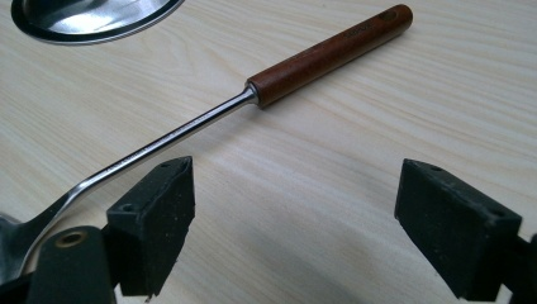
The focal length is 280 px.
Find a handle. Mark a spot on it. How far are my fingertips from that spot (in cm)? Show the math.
Where the fingertips would meet: at (289, 168), depth: about 11.2 cm
Handle: at (299, 70), depth: about 15.8 cm
Forward = object depth - fingertip depth = 15.8 - 11.2 = 4.6 cm
Right of the fingertips: about 0.9 cm
Down from the fingertips: about -5.3 cm
Straight-line distance = sqrt(forward^2 + right^2 + down^2) = sqrt(4.6^2 + 0.9^2 + (-5.3)^2) = 7.1 cm
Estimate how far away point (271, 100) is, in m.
0.158
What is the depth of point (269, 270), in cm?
11.9
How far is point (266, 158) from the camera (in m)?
0.147
